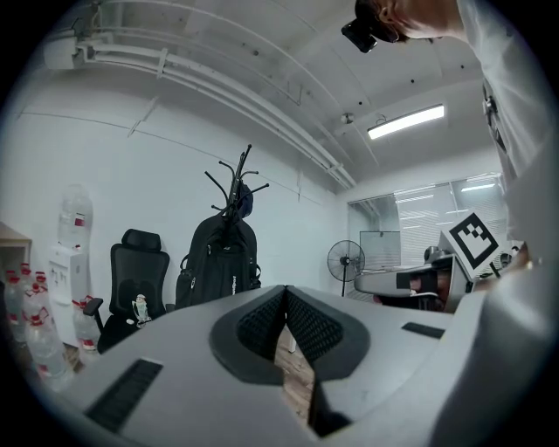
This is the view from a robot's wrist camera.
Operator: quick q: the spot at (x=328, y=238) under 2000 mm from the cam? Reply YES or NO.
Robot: NO
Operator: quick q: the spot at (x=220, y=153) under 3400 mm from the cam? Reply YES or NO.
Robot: YES
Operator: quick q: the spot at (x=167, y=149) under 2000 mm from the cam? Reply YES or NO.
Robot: YES
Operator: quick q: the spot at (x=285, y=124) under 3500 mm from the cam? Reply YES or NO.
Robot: YES
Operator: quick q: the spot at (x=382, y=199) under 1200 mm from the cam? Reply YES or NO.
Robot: NO
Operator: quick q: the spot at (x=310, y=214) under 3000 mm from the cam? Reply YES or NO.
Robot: YES
